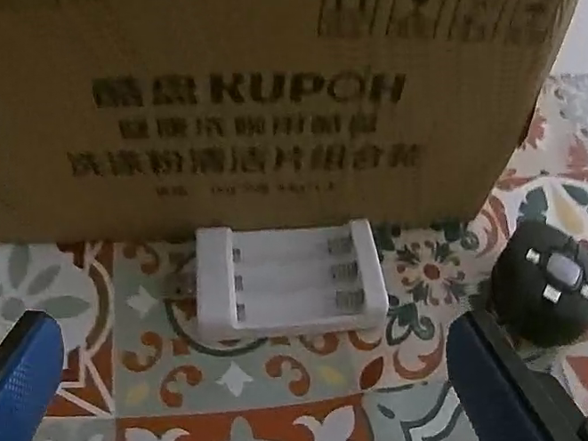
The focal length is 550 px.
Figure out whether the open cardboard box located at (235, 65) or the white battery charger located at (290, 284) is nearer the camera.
The open cardboard box
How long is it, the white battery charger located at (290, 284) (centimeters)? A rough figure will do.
Approximately 7 centimeters
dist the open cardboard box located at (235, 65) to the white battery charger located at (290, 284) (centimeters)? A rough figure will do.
Approximately 10 centimeters
